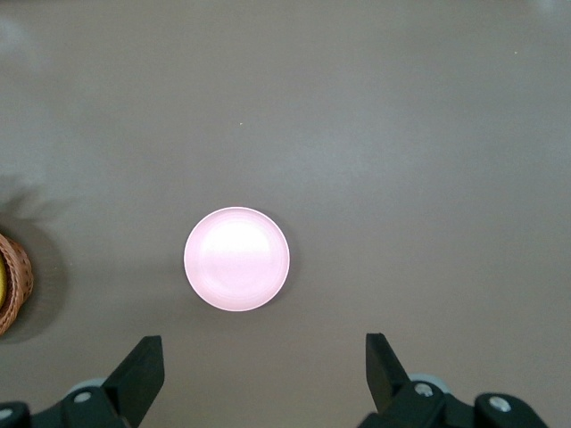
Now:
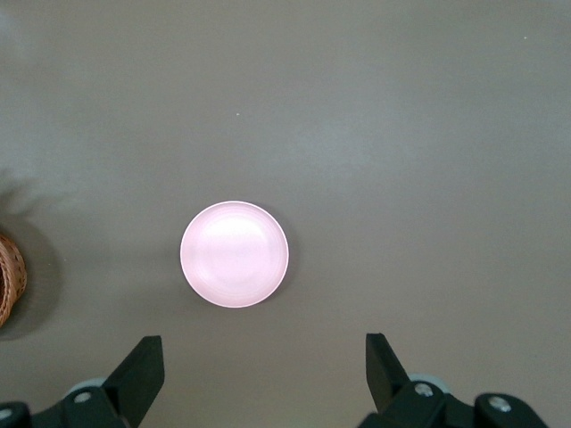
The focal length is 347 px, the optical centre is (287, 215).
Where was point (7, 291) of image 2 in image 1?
[15, 293]
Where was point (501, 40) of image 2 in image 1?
[493, 54]
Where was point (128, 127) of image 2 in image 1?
[136, 135]
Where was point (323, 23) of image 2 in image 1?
[323, 37]
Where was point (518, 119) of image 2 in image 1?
[511, 128]
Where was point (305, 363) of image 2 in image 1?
[306, 366]
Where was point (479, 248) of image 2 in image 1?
[475, 253]
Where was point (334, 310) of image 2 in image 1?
[334, 314]
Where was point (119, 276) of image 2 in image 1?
[123, 280]
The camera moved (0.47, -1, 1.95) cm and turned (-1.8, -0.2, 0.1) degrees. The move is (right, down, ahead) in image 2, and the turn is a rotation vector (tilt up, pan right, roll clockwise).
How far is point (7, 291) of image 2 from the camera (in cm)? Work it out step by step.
Match in image 1: (15, 293)
Lens distortion: small
Without the rotation = (15, 293) rotated by (1.8, 0.2, -0.1) degrees = (19, 282)
Disparity in x = 19 - 7 = 12 px
Pixels from centre = 19 - 287 = -268 px
Depth = (focal length × move right - pixels from centre × move ahead) / disparity = (347 × 0.47 - (-268) × 1.95) / 12 = (163.09 - (-522.6)) / 12 = 685.69 / 12 = 57.1 cm
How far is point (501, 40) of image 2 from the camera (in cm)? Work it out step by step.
Match in image 1: (493, 54)
Lens distortion: small
Without the rotation = (493, 54) rotated by (1.8, 0.2, -0.1) degrees = (498, 40)
Disparity in x = 498 - 501 = -3 px, too small to triangulate
Depth by eye ≈ 63.0 cm
